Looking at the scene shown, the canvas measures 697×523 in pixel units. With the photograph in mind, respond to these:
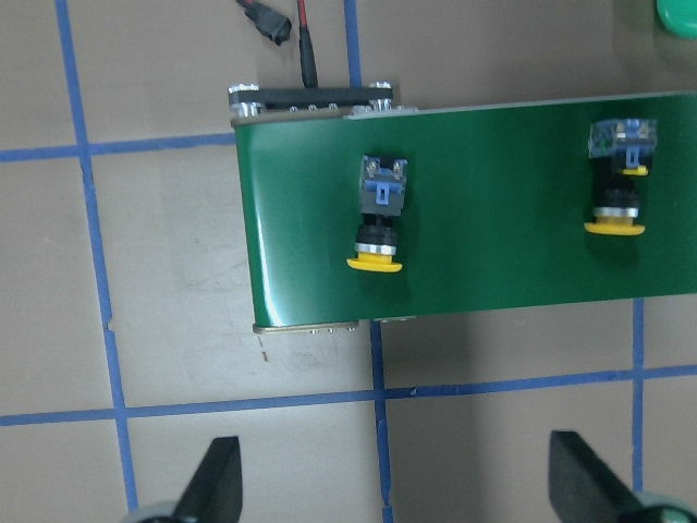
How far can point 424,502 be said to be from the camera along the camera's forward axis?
0.48m

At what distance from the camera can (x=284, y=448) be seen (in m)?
0.47

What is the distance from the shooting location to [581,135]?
0.37m

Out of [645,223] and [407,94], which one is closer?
[645,223]

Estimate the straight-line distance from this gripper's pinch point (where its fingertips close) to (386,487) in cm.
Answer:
35.3

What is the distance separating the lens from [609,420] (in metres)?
0.47

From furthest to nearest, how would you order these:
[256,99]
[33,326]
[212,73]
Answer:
[33,326], [212,73], [256,99]

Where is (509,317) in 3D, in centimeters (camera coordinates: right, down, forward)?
(14.2, 4.9, 45.6)

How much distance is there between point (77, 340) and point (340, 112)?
1.024 ft

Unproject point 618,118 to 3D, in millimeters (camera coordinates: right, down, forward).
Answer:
(194, -106, 367)

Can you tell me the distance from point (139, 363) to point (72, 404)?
7.5cm

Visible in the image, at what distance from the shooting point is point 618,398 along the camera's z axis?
0.47 m

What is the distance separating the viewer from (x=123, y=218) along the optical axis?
1.449ft

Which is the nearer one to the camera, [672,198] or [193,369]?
[672,198]

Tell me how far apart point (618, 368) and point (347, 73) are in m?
0.36

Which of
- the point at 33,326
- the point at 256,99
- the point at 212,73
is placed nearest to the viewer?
the point at 256,99

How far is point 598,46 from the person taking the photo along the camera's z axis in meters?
0.43

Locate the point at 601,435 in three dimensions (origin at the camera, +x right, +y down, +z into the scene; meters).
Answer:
(0.234, 0.161, 0.472)

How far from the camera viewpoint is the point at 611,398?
18.40 inches

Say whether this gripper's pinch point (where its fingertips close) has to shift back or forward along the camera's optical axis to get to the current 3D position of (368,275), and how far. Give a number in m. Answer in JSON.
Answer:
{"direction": "forward", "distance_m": 0.217}

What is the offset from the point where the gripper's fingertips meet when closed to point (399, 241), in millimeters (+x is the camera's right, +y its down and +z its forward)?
(23, -74, 215)

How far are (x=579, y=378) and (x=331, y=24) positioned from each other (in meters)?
0.38

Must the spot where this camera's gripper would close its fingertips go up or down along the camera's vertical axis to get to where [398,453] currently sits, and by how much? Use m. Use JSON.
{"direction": "down", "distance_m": 0.120}

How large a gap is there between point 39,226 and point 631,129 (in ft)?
1.57

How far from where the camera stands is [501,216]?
1.231ft

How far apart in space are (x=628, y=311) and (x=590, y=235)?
0.12m

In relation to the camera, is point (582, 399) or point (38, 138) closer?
point (38, 138)
